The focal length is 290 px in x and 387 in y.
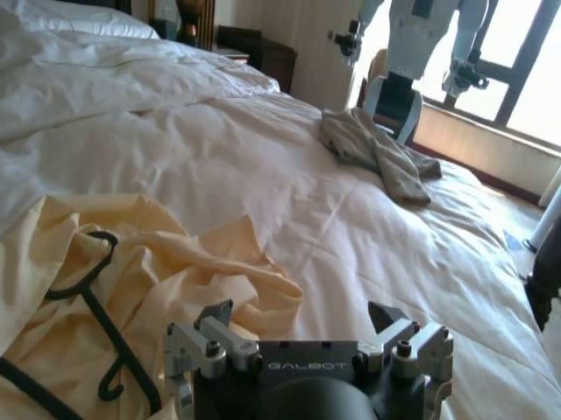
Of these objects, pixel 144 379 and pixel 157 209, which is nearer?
pixel 144 379

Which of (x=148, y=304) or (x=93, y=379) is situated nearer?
(x=93, y=379)

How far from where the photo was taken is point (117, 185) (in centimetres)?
55.5

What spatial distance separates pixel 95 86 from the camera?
75.1 centimetres

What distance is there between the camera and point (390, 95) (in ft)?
4.850

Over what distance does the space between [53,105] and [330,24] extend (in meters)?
2.904

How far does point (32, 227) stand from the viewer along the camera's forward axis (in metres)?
0.350

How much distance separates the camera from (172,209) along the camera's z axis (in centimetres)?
53.6

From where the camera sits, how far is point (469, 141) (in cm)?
361.6

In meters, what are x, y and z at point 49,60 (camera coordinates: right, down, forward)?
(-0.617, -0.307, 0.746)

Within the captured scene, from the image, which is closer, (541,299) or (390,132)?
(541,299)

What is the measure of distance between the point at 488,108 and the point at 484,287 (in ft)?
13.057

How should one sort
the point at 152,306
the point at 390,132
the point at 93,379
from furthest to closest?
the point at 390,132, the point at 152,306, the point at 93,379

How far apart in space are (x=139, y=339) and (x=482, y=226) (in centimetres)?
86.9

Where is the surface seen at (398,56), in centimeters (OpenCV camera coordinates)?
(57.0, -59.4, 140.6)

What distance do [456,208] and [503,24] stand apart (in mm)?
3705

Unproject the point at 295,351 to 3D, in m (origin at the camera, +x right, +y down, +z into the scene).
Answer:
(0.006, 0.047, 0.131)

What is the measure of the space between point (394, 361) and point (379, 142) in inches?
40.64

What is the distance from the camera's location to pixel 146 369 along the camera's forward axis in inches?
11.87

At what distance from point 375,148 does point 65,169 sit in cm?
85.2

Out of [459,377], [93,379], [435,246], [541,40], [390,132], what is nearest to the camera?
[93,379]

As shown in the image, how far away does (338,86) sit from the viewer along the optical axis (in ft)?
10.327

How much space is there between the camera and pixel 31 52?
0.740 meters
